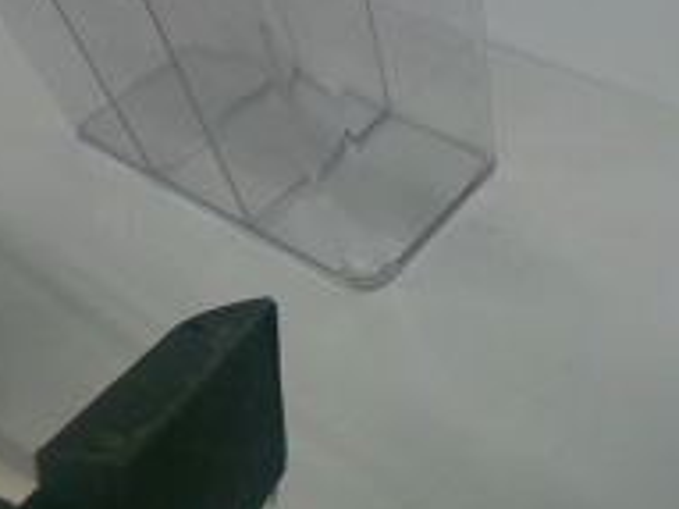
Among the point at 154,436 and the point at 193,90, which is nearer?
the point at 154,436

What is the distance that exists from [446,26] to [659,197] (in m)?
0.075

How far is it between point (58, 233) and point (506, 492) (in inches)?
5.95

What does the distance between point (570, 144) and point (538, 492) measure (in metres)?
0.108

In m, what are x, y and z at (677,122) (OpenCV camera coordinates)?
(0.098, -0.039, 0.215)

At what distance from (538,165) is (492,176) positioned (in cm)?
1.4

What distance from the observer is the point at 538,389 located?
16.9cm

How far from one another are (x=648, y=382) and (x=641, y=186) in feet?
0.205

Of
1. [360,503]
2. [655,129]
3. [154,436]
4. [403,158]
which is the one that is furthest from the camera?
[655,129]

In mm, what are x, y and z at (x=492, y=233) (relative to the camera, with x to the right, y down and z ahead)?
(41, -6, 203)

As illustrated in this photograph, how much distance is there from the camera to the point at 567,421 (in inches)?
6.37

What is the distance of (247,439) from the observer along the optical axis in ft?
0.283

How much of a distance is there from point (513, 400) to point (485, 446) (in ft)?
0.042

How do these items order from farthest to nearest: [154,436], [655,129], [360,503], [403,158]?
[655,129] > [403,158] > [360,503] > [154,436]

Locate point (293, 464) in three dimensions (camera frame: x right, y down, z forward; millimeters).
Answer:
(-10, 46, 172)

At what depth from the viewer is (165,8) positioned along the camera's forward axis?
163mm

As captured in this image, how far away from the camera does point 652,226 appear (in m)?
0.192

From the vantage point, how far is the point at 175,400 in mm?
74

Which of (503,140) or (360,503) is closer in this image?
(360,503)

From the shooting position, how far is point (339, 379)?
0.184 meters

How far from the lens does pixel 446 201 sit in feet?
0.674

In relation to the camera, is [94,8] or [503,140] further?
[503,140]

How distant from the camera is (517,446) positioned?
16.1cm
